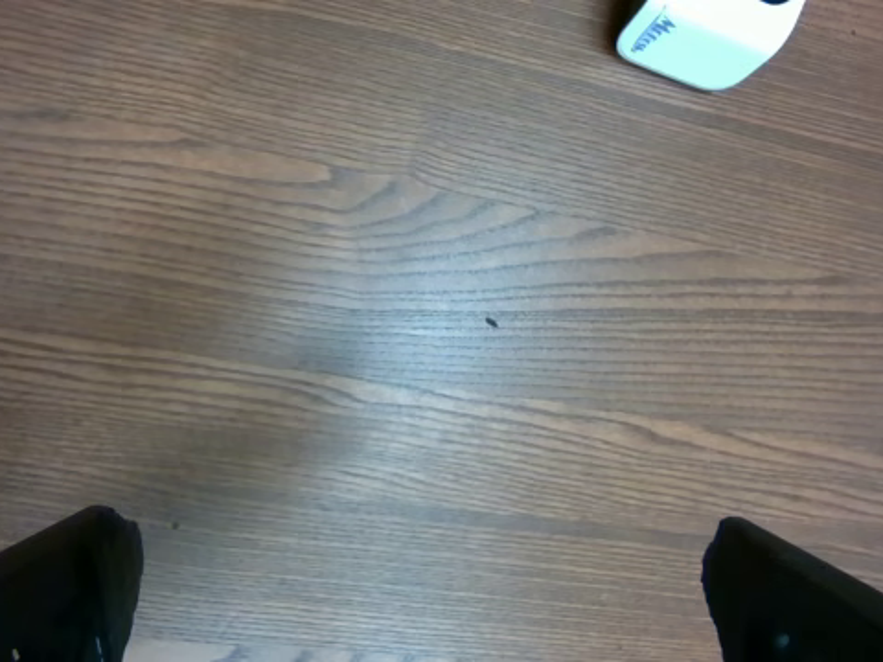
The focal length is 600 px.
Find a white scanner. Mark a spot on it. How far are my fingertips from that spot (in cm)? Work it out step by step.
Where the fingertips would meet: at (413, 544), depth ≈ 9.5 cm
White scanner: at (703, 43), depth ≈ 35.7 cm
Forward = object depth − fingertip depth = 35.7 − 9.5 = 26.2 cm
Right of the fingertips ≈ 17.2 cm
Down from the fingertips ≈ -20.9 cm
Distance = √(forward² + right² + down²) = √(26.2² + 17.2² + (-20.9)²) = 37.7 cm
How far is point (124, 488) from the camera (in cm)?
33.1
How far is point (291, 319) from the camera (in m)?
0.35
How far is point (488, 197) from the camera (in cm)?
37.4
